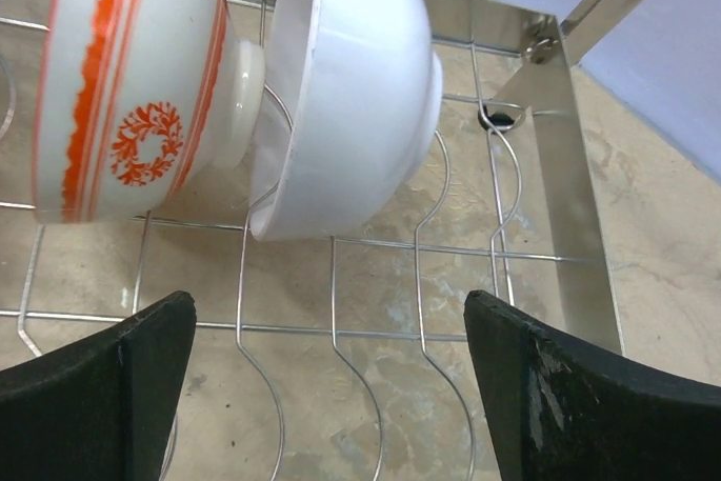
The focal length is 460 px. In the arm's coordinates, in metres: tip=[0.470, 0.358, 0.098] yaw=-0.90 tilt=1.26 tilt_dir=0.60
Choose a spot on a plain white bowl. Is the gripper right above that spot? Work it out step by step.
Plain white bowl: pixel (355, 77)
Going straight down, the gripper lands at: (293, 341)
Gap right in the picture ~ -0.003 m
Gap up in the picture ~ 0.049 m
Picture right, in the arm's axes = (cos(yaw), sin(yaw)) = (cos(-0.90), sin(-0.90)) = (0.622, -0.783)
Picture up, in the arm's axes = (-sin(yaw), cos(yaw)) = (0.783, 0.622)
Move = gap right * picture right + gap up * picture up = -0.003 * (0.622, -0.783) + 0.049 * (0.783, 0.622) = (0.037, 0.033) m
New position = tip + move = (0.470, 0.358) + (0.037, 0.033) = (0.507, 0.391) m
Length of the move = sqrt(0.037**2 + 0.033**2) = 0.050 m
Lined up (within 0.02 m)? 0.050 >= 0.02, so no
